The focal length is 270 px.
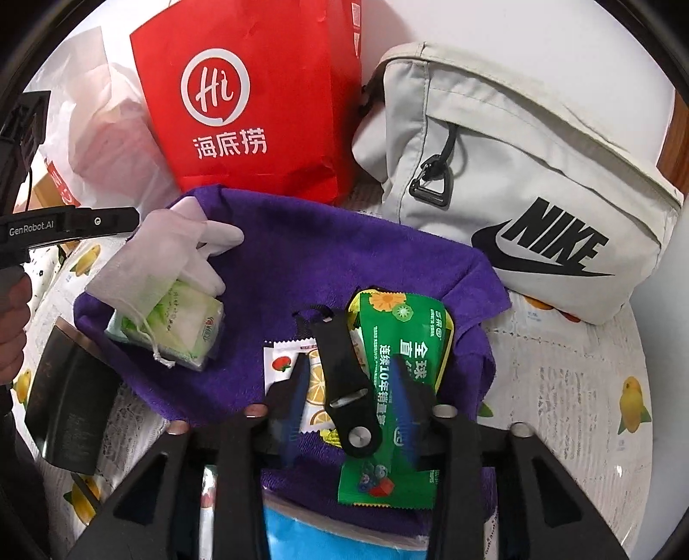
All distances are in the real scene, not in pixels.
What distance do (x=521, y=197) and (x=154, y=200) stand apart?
41.6 centimetres

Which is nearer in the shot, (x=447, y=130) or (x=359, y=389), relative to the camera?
(x=359, y=389)

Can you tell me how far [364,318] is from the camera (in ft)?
0.513

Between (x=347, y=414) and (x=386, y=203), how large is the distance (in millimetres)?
180

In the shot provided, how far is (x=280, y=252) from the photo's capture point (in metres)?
0.243

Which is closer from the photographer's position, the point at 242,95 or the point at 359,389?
the point at 359,389

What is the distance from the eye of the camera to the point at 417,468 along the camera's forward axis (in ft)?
0.213

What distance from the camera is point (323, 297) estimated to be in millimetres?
211

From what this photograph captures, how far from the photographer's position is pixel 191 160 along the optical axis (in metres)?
0.242

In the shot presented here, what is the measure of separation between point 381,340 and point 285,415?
0.255 ft

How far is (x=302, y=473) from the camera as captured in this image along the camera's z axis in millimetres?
122

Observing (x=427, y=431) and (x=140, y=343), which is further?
(x=140, y=343)

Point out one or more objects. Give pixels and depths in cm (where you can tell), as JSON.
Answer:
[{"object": "green tissue pack", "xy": [190, 328], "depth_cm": 16.7}, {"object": "blue packet", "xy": [327, 539]}, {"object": "purple towel", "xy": [327, 259], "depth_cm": 23.4}, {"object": "white mesh pouch", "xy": [142, 263]}, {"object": "black box", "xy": [65, 396]}, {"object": "grey Nike bag", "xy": [517, 181], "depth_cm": 14.7}]

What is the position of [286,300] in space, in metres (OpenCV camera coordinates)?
(-0.052, 0.006, 0.211)

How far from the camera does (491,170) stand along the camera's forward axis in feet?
0.504

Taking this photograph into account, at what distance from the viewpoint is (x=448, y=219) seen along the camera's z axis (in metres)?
0.195

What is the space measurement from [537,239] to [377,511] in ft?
0.678

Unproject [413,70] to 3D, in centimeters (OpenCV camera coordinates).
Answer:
(4.5, -16.2, 13.8)
